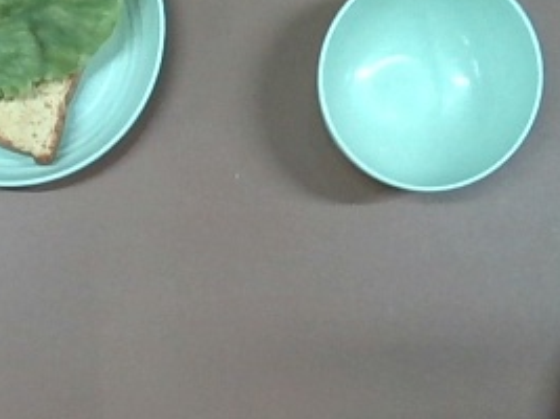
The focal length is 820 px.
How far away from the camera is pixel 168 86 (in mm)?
548

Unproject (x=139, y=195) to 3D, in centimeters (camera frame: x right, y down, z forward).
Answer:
(-9.3, -0.9, 53.8)

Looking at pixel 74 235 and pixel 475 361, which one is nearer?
pixel 74 235

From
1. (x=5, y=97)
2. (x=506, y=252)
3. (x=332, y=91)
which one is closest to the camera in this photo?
(x=5, y=97)

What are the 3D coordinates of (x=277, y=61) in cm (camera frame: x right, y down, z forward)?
(-0.4, -9.6, 56.2)

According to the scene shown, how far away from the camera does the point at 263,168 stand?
55.4 cm

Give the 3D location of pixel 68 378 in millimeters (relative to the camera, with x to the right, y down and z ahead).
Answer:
(-140, 111, 519)

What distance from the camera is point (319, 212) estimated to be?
1.831 ft

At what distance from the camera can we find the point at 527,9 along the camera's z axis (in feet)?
1.946

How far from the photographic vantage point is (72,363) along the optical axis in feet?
1.708

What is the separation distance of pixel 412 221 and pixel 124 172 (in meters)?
0.194

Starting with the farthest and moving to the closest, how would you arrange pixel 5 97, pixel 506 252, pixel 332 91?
pixel 506 252 → pixel 332 91 → pixel 5 97

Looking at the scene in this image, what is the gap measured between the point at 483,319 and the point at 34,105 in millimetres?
328

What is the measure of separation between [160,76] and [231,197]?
0.093m

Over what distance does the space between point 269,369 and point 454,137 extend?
0.192 meters

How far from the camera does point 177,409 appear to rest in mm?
530

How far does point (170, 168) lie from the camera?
21.40 inches

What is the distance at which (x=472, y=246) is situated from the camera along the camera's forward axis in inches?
22.60

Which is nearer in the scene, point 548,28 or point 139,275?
point 139,275

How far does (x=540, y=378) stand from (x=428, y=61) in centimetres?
22.4

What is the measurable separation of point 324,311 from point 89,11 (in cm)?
24.5

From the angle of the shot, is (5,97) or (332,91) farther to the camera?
(332,91)

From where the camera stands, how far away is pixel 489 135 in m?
0.553
